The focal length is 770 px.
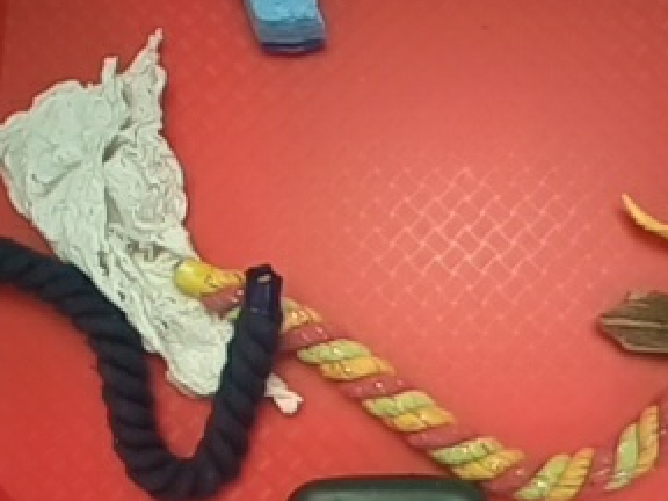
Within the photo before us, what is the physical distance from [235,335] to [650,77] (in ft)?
0.638

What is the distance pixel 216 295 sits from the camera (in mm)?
301

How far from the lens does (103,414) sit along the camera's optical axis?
30.8 centimetres

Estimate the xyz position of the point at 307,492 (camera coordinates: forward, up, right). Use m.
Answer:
(0.271, -0.086, -0.011)

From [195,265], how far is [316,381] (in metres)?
0.064

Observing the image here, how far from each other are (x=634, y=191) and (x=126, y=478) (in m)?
0.230

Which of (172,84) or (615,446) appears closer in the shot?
(615,446)

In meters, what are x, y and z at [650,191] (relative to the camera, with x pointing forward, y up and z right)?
(0.296, 0.025, 0.124)

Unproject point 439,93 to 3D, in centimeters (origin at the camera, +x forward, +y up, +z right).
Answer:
(31.8, 6.4, 4.2)

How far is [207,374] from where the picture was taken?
29.7cm

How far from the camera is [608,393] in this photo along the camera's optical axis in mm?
279

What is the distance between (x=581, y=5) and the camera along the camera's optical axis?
31.9cm

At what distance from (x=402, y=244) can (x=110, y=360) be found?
0.392ft

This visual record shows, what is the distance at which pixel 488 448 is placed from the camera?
10.72 inches

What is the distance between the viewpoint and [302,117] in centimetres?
32.4

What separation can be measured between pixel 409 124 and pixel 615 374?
129mm

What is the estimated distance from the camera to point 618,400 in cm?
27.8

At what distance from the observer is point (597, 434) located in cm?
27.6

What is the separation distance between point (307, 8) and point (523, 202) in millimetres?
115
